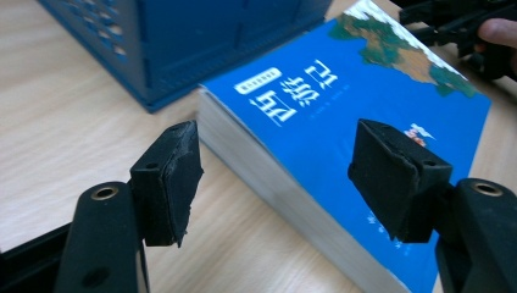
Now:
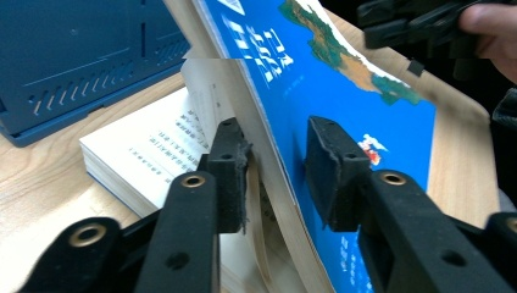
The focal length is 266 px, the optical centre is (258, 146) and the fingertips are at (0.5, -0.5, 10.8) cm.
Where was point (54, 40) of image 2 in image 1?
[185, 38]
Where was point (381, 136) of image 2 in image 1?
[428, 125]
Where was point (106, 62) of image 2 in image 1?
[211, 54]
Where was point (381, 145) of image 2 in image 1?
[427, 134]
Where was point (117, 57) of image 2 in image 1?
[218, 49]
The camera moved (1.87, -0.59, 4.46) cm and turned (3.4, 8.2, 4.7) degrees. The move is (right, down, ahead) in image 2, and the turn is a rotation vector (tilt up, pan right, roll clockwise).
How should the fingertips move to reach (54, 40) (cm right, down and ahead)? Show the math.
Match in image 1: (185, 38)
Lens distortion: small
Without the rotation = (185, 38) rotated by (-3.4, -8.2, -4.7) degrees = (136, 59)
Shift in x = 136 - 54 = 82 px
Pixels from centre = 136 - 258 = -122 px
Depth = (focal length · move right - pixels from centre · move ahead) / shift = (266 · 1.87 - (-122) · 4.46) / 82 = (497.42 - (-544.12)) / 82 = 1041.54 / 82 = 12.7 cm
Right of the camera ≈ -9.9 cm
Down from the camera ≈ -5.1 cm
From the fingertips = (right, down, depth) - fingertips = (-9.9, -5.1, 12.7) - (0.5, -0.5, 10.8) = (-10.4, -4.6, 1.9) cm
If I closed now, would that point be between the fingertips? no
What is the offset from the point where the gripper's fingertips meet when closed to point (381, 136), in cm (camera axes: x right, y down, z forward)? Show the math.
Match in image 1: (428, 125)
Lens distortion: small
Without the rotation = (428, 125) rotated by (-3.4, -8.2, -4.7) degrees = (377, 131)
Shift in y = 131 - 136 = -5 px, too small to triangulate
Depth by eye ≈ 20.0 cm
Right of the camera = (x - centre x) · depth / focal length = (381 - 258) · 20.0 / 266 = 9.2 cm
Down from the camera = (y - centre y) · depth / focal length = (136 - 146) · 20.0 / 266 = -0.8 cm
From the fingertips = (right, down, depth) - fingertips = (9.2, -0.8, 20.0) - (0.5, -0.5, 10.8) = (8.7, -0.3, 9.2) cm
If I closed now, would that point be between the fingertips? no
